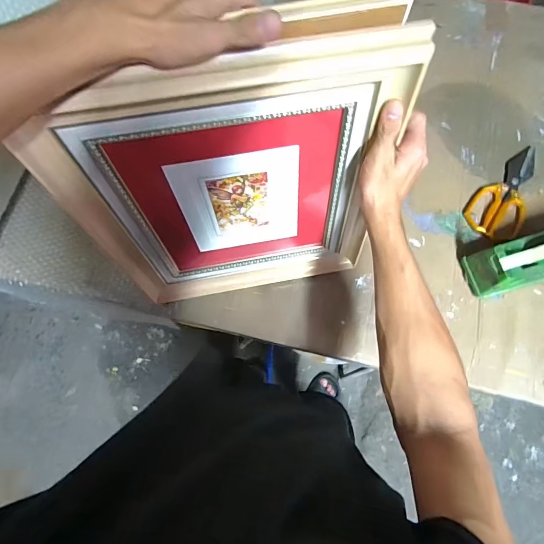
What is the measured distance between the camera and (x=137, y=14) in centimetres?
23.8

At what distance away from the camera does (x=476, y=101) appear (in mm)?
749

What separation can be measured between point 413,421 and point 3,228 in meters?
0.759

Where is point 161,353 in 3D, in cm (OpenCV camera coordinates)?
(-42.8, 31.4, 143.7)

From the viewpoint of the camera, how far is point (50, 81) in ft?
0.739

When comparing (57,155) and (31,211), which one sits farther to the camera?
(31,211)

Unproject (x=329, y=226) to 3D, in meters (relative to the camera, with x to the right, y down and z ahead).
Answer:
(0.087, -0.070, 0.536)

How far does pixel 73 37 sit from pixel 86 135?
111 millimetres

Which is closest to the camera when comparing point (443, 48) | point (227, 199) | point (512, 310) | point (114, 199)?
point (114, 199)

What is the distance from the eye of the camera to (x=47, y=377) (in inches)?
55.99

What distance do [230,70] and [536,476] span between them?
1623 millimetres

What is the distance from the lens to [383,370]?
0.373 meters

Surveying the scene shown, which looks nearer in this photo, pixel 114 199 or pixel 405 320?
pixel 405 320

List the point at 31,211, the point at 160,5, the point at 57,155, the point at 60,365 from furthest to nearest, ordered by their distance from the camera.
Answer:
1. the point at 60,365
2. the point at 31,211
3. the point at 57,155
4. the point at 160,5

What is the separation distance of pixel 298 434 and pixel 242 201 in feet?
0.942

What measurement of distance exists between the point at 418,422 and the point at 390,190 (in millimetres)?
228

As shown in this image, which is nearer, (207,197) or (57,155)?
(57,155)

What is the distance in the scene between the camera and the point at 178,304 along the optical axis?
0.642 metres

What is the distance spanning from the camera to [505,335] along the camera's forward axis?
0.606 m

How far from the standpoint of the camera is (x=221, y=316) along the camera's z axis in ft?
2.097

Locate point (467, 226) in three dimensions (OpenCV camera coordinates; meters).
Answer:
(0.370, -0.086, 0.662)

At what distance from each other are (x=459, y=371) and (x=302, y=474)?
0.176 meters

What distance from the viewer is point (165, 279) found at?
59.0cm
